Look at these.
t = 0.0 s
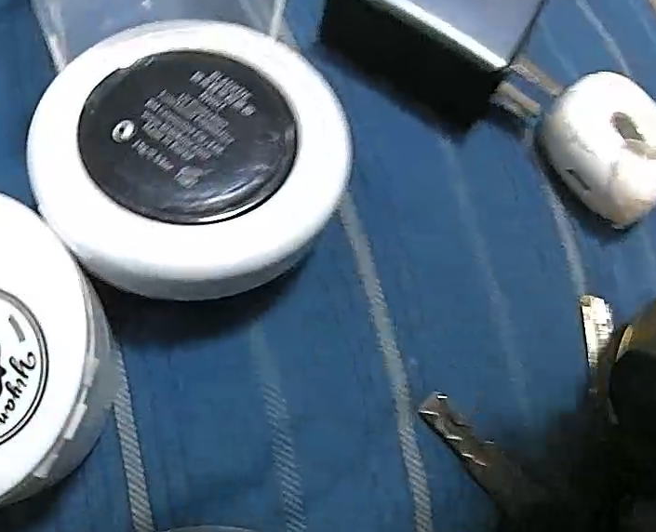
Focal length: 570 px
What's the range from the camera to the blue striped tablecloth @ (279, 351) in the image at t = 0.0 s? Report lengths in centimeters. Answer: About 13.6 centimetres
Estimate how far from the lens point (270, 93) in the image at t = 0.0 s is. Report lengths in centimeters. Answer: About 13.3 centimetres
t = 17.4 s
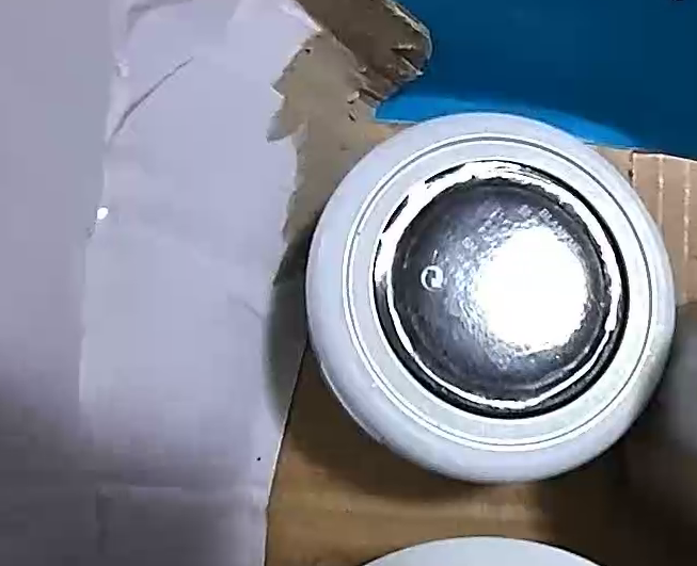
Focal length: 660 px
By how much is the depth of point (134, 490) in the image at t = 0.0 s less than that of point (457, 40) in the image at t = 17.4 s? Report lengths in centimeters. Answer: 2.2 centimetres
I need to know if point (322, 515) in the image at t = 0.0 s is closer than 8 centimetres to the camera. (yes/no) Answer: No
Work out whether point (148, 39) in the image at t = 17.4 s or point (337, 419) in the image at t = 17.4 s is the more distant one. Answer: Point (337, 419) in the image at t = 17.4 s
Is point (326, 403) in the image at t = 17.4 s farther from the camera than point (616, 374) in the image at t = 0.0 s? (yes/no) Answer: Yes
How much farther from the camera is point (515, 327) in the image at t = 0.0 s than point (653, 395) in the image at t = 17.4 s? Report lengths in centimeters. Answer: 3.6 centimetres
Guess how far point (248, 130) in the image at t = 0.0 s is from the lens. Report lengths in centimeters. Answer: About 12.8 centimetres
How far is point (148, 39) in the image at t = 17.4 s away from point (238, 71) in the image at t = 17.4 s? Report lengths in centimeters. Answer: About 2.2 centimetres
